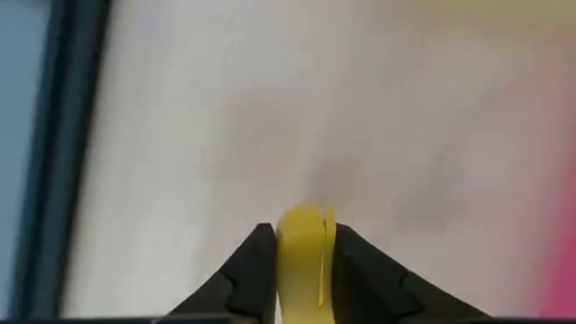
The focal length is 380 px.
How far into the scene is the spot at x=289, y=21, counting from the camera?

The spot at x=289, y=21 lies at roughly 7.1 in from the camera.

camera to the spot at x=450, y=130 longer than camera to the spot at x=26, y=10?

Yes.

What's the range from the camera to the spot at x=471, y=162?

The photo places the spot at x=471, y=162 at a depth of 7.8 in.

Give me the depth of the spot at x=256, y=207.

Looking through the camera, the spot at x=256, y=207 is about 7.5 in away.

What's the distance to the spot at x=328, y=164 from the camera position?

The distance from the camera to the spot at x=328, y=164 is 7.5 in.

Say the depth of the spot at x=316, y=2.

From where the picture was taken, the spot at x=316, y=2 is about 7.1 in away.

